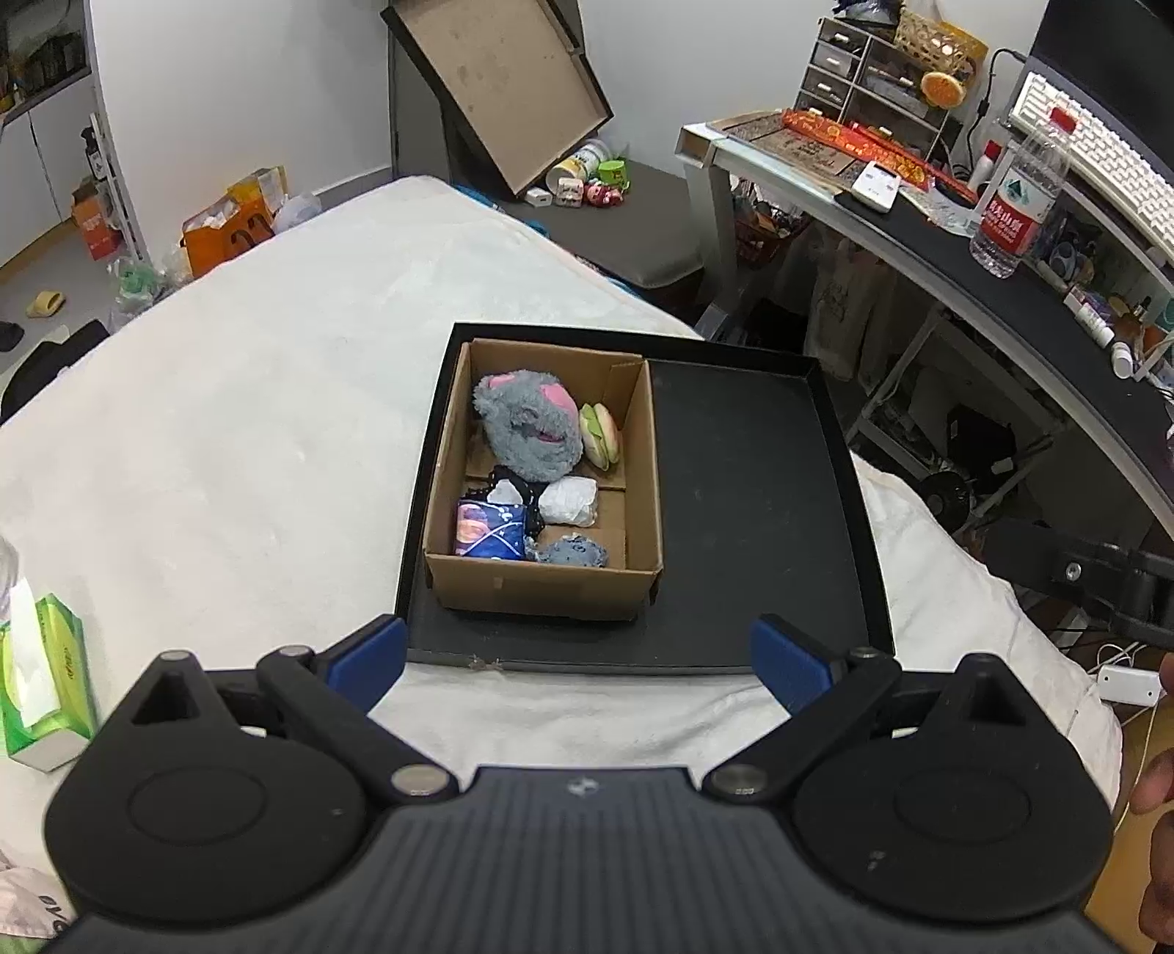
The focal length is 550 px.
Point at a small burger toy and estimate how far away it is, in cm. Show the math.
Location: (599, 437)
Endpoints: (593, 405), (608, 470)
Span in the image = sqrt((608 - 593)^2 + (470 - 405)^2) = 67 px
Physical span ≈ 5.8 cm
Depth = focal length * physical span / span in the image = 550 * 5.8 / 67 = 47.6 cm
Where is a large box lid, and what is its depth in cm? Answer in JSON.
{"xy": [498, 81], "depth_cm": 72.6}
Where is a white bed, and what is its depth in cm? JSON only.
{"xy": [220, 441], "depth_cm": 46.7}
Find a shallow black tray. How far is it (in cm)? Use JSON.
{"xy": [756, 507], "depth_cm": 49.5}
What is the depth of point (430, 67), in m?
0.62
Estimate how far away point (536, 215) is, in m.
0.80
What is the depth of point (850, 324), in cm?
76.6
